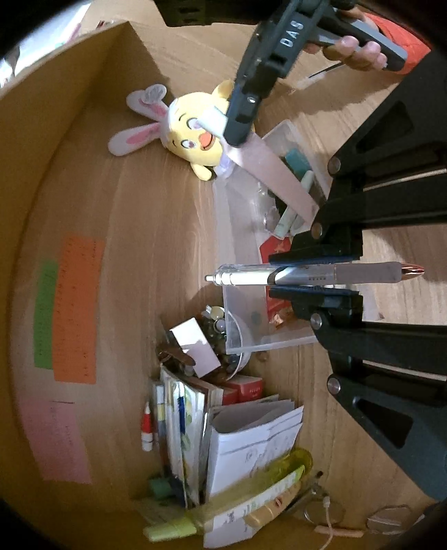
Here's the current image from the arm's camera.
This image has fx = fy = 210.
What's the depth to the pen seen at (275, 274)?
I'd estimate 4.9 inches.
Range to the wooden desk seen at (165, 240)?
Depth: 13.6 inches.
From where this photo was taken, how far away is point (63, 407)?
Its depth is about 7.0 inches.
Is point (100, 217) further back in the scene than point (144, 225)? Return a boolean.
false
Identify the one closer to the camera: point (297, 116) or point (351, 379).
Point (351, 379) is closest.
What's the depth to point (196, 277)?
Close to 14.4 inches.
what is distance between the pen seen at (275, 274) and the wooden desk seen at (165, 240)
My estimate is 10.4 inches.
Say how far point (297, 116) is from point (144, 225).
roughly 13.3 inches
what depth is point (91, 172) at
Looks like 11.0 inches.
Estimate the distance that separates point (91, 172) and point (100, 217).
Around 3.6 inches, point to point.
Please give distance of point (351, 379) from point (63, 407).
roughly 12.5 inches
